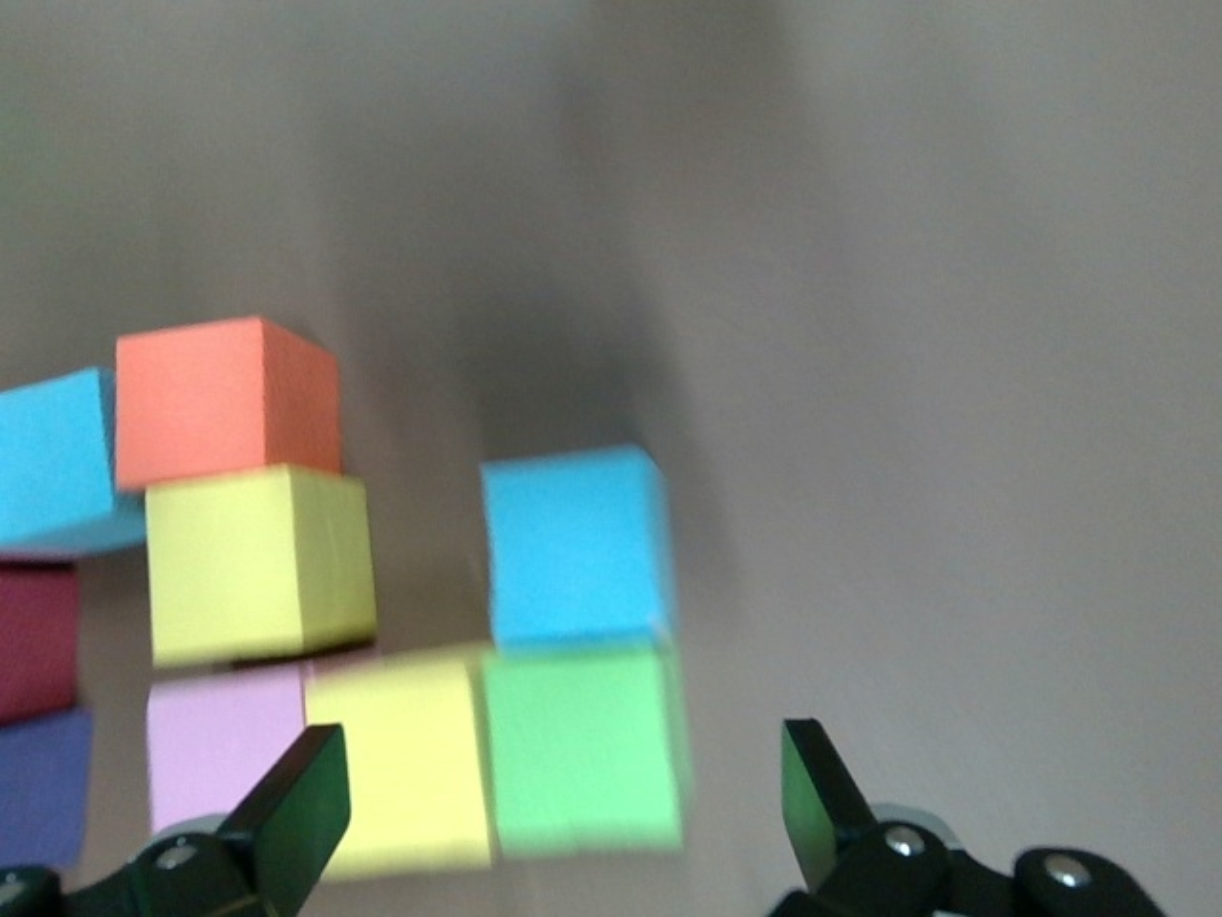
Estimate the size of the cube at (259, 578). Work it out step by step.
Physical span: about 6.7 cm
Endpoints: (251, 472), (266, 657)
Apparent span = sqrt((266 - 251)^2 + (657 - 472)^2) = 186 px
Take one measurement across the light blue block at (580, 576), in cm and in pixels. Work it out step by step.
Physical span: about 6.2 cm
Endpoints: (573, 454), (584, 643)
Apparent span = sqrt((584 - 573)^2 + (643 - 454)^2) = 189 px
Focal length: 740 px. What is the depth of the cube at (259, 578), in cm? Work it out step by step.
Depth = focal length * physical span / apparent span = 740 * 6.7 / 186 = 26.7 cm
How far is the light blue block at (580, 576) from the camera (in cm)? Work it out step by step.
Depth = focal length * physical span / apparent span = 740 * 6.2 / 189 = 24.3 cm
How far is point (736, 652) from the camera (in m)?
0.29
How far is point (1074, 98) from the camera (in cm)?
30.7
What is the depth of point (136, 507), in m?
0.29
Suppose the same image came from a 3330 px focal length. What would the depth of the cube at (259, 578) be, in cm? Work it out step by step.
Depth = focal length * physical span / apparent span = 3330 * 6.7 / 186 = 120.0 cm
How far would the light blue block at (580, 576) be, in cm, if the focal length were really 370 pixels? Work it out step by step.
Depth = focal length * physical span / apparent span = 370 * 6.2 / 189 = 12.1 cm
